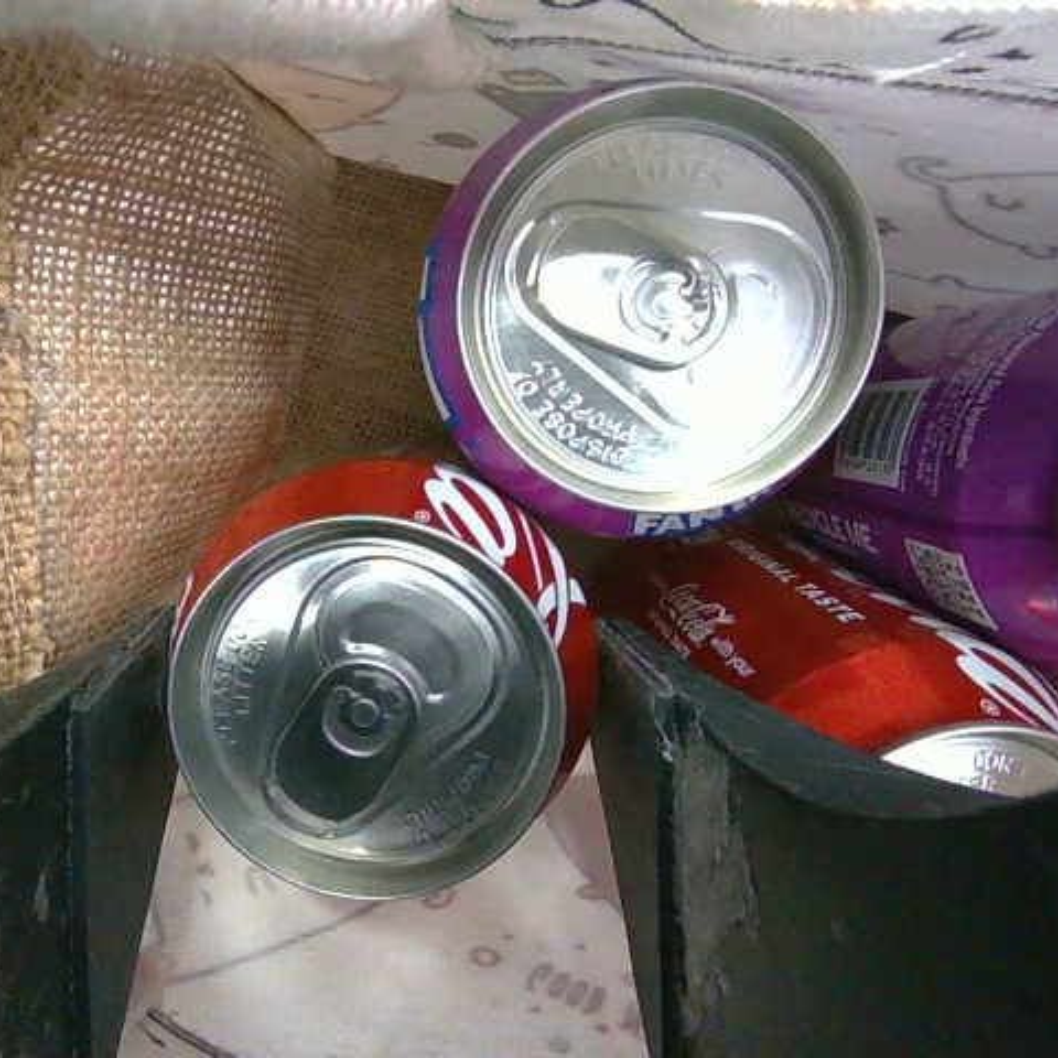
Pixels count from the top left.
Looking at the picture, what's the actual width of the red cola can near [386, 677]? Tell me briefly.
roughly 6 centimetres
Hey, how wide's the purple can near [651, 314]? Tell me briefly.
My estimate is 6 centimetres.
